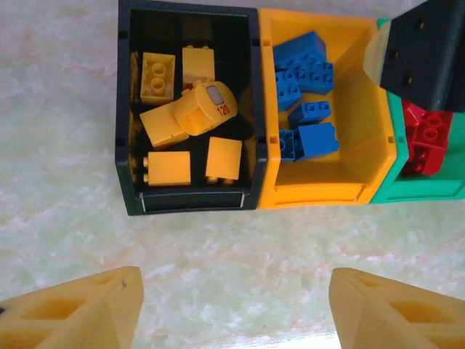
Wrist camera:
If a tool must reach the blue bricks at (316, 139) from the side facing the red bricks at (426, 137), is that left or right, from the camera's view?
Right.
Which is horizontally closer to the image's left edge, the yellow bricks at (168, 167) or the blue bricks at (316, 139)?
The yellow bricks.
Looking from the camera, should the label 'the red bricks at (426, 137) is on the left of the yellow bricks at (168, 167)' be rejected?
Yes.
